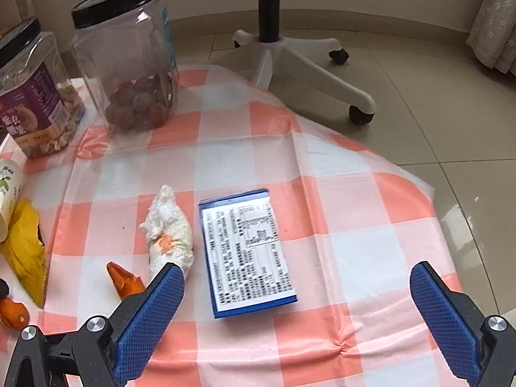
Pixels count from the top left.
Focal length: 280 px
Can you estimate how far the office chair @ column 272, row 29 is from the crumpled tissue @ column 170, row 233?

approx. 567 mm

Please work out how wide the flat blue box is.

approx. 55 mm

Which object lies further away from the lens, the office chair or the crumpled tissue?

the office chair

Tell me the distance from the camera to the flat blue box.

approx. 191 mm

